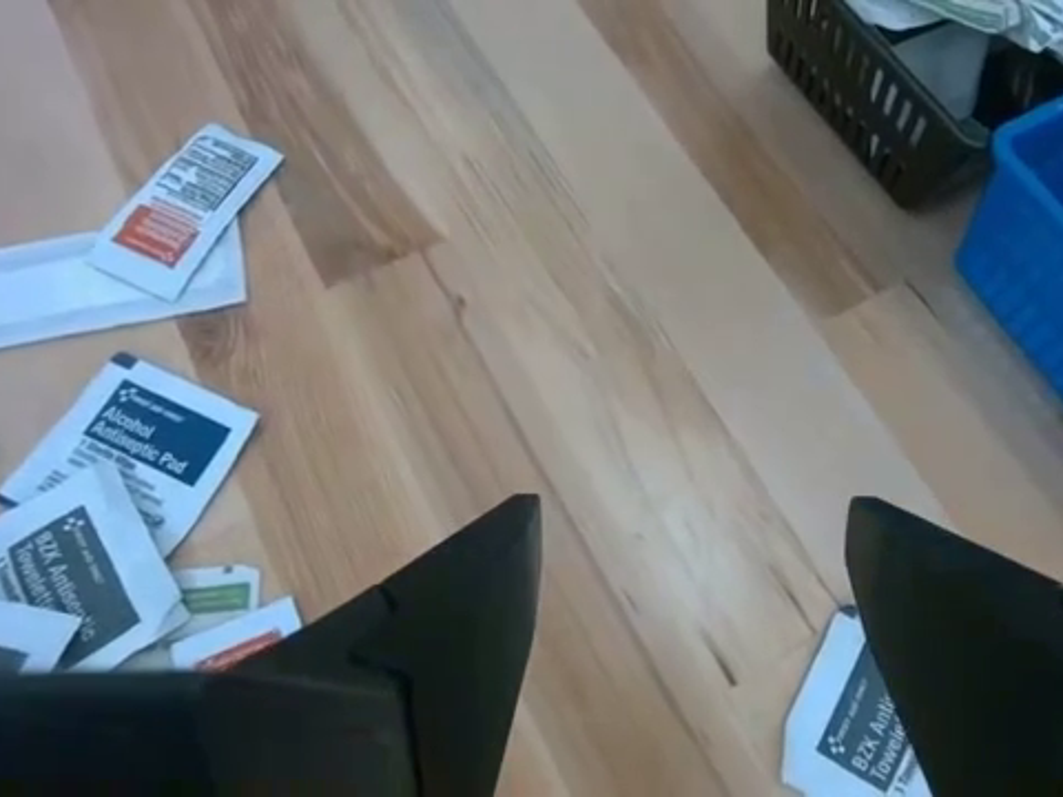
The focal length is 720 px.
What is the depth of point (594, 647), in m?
0.19
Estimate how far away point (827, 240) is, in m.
0.24
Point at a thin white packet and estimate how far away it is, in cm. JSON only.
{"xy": [151, 423], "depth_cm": 20.4}
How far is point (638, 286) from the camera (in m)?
0.23
